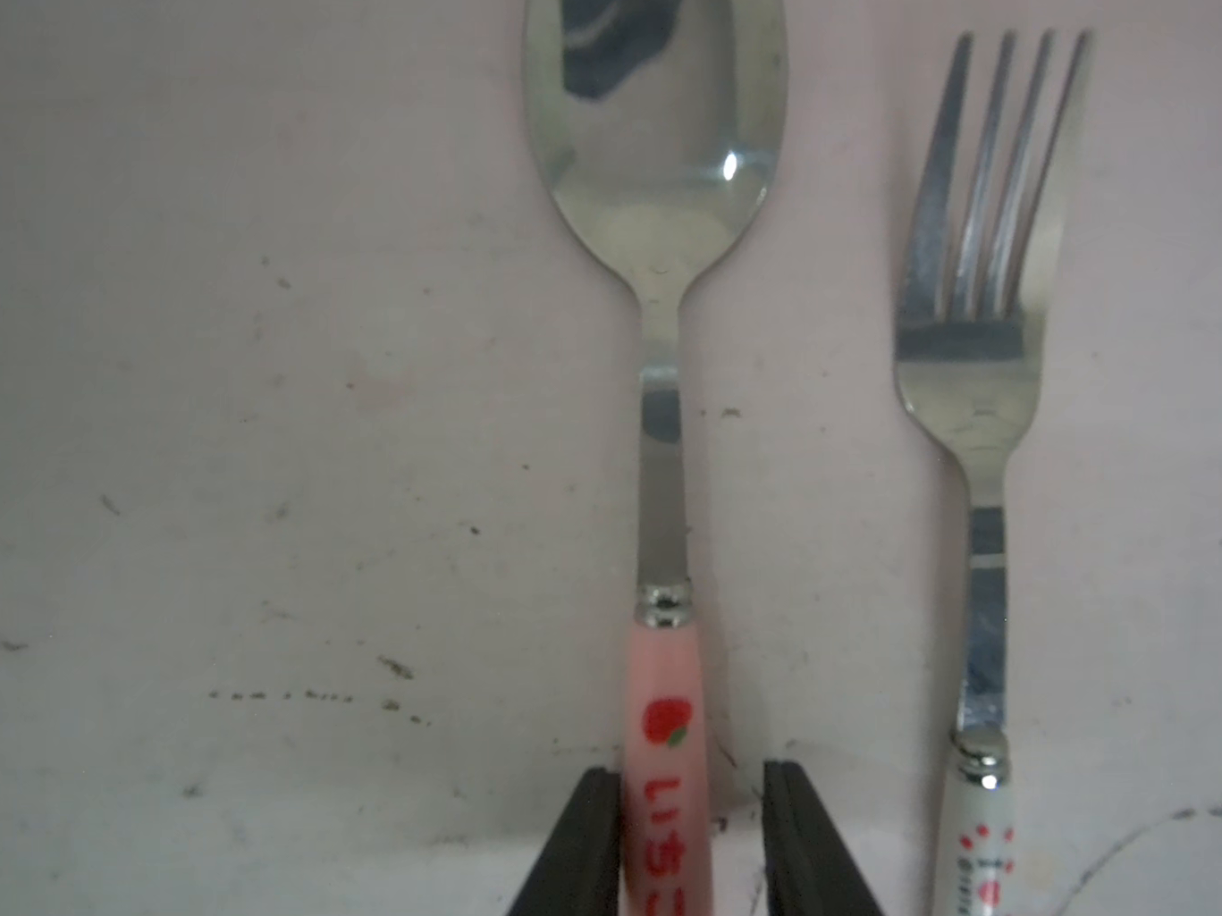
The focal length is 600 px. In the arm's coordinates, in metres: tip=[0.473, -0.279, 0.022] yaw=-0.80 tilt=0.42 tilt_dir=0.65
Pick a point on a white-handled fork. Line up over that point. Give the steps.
White-handled fork: at (973, 382)
Spot straight below the gripper: (695, 800)
Offset right in the image ≈ 0.044 m
Offset up in the image ≈ 0.061 m
Image right, in the arm's axes = (cos(yaw), sin(yaw)) = (cos(-0.80), sin(-0.80)) = (0.697, -0.717)
Image up, in the arm's axes = (-sin(yaw), cos(yaw)) = (0.717, 0.697)
Move = offset right × image right + offset up × image up = 0.044 × (0.697, -0.717) + 0.061 × (0.717, 0.697) = (0.074, 0.011) m
New position = tip + move = (0.473, -0.279) + (0.074, 0.011) = (0.547, -0.268) m
Length of the move = √(0.074² + 0.011²) = 0.075 m
Lined up before moving (within 0.02 m)? 0.075 ≥ 0.02, so no
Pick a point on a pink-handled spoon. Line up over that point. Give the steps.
Pink-handled spoon: at (654, 122)
Spot straight below the gripper: (695, 800)
Offset right in the image ≈ -0.005 m
Offset up in the image ≈ 0.097 m
Image right, in the arm's axes = (cos(yaw), sin(yaw)) = (cos(-0.80), sin(-0.80)) = (0.697, -0.717)
Image up, in the arm's axes = (-sin(yaw), cos(yaw)) = (0.717, 0.697)
Move = offset right × image right + offset up × image up = -0.005 × (0.697, -0.717) + 0.097 × (0.717, 0.697) = (0.066, 0.071) m
New position = tip + move = (0.473, -0.279) + (0.066, 0.071) = (0.539, -0.208) m
Length of the move = √(0.066² + 0.071²) = 0.097 m
Lined up before moving (within 0.02 m)? 0.097 ≥ 0.02, so no
